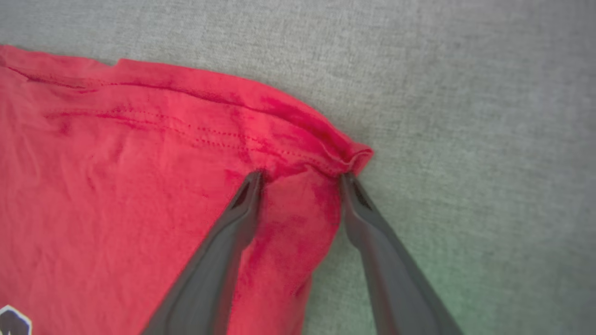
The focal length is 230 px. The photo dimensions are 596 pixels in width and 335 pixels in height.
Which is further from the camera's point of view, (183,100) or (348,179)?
(183,100)

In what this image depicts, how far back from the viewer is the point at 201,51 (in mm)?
128

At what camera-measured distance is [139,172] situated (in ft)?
0.41

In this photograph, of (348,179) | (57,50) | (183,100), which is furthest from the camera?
(57,50)

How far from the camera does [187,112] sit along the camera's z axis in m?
0.12

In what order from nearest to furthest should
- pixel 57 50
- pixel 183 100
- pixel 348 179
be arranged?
pixel 348 179 → pixel 183 100 → pixel 57 50

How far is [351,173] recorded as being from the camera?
0.344 ft

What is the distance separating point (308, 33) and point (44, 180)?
0.20m

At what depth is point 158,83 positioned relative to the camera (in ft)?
0.42

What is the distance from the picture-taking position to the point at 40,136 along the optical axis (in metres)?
0.15

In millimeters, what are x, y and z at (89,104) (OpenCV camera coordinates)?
(-124, -36, 132)

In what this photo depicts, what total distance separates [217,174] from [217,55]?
6.6cm

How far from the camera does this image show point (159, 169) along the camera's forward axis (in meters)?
0.12

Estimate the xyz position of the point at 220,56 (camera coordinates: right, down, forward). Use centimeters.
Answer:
(-4.3, -6.0, 12.6)

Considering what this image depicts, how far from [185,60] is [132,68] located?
1.16 inches

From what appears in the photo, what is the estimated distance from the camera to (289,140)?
0.377ft

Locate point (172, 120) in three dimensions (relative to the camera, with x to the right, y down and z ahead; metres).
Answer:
(-0.070, -0.025, 0.127)

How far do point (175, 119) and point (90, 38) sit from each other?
0.09 metres

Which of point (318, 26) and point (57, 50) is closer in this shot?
point (318, 26)

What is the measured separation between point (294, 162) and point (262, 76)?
0.05m

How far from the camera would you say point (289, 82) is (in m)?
0.12

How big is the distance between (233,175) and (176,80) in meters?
0.06
